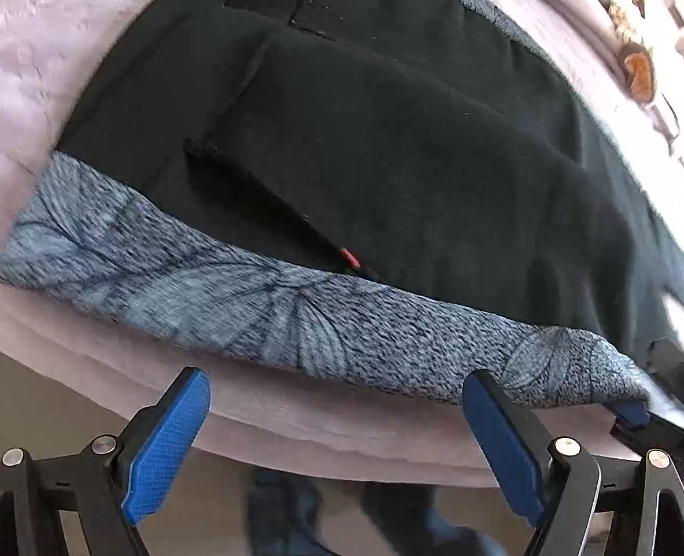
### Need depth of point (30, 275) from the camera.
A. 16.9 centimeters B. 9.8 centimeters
B. 9.8 centimeters

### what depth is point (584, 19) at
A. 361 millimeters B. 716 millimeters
A. 361 millimeters

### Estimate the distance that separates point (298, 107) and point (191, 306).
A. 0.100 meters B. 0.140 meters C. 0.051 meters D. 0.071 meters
A. 0.100 meters

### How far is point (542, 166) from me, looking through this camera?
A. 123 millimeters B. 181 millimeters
B. 181 millimeters

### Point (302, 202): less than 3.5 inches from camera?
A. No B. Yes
A. No

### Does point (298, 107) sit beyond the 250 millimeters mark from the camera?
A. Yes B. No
B. No

